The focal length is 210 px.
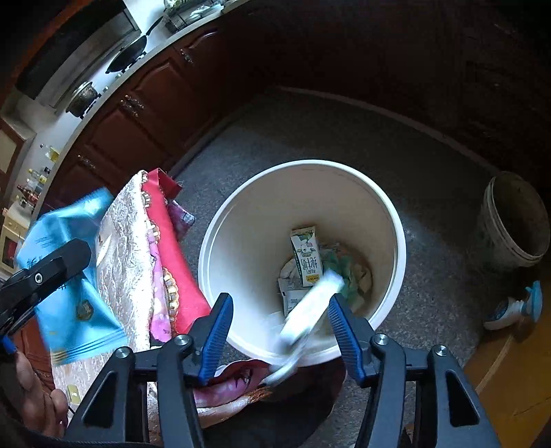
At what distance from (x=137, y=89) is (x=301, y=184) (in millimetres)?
1232

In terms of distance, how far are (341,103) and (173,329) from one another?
1.289 meters

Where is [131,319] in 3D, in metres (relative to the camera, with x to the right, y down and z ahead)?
(-0.138, 0.071, 0.158)

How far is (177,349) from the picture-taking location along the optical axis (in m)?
0.067

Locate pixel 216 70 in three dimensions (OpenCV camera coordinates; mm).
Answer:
(-390, -1128, 990)

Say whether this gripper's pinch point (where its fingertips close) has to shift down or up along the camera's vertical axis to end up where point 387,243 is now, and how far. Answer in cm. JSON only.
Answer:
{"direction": "up", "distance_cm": 3.9}

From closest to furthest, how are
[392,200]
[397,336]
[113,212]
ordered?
1. [113,212]
2. [397,336]
3. [392,200]

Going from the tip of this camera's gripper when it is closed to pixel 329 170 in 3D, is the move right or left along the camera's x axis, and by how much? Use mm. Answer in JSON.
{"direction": "right", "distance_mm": 73}

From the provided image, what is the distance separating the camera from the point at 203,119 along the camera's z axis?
3.891ft

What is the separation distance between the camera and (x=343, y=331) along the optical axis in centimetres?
8.8

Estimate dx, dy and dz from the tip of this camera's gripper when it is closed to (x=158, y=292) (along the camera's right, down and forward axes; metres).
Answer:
(-0.116, 0.010, 0.052)

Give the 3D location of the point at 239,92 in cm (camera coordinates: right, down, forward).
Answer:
(-26.5, -107.5, 120.3)

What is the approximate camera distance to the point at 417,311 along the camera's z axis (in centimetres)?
51.7

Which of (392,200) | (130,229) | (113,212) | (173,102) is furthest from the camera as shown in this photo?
(173,102)

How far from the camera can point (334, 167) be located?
276mm

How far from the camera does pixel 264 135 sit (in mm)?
1122

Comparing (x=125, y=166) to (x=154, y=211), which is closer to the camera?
(x=154, y=211)

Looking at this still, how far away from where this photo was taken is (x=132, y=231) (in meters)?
0.259

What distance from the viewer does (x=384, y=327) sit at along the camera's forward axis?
1.775ft

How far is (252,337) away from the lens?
10.27 inches

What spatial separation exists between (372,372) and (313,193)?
310mm

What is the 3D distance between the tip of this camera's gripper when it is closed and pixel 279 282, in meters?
0.359

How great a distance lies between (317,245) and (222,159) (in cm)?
101.1

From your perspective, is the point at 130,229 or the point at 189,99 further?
the point at 189,99

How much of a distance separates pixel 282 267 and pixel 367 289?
19.8 cm

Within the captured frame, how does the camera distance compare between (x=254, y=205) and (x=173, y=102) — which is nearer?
(x=254, y=205)

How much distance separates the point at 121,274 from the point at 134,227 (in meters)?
0.072
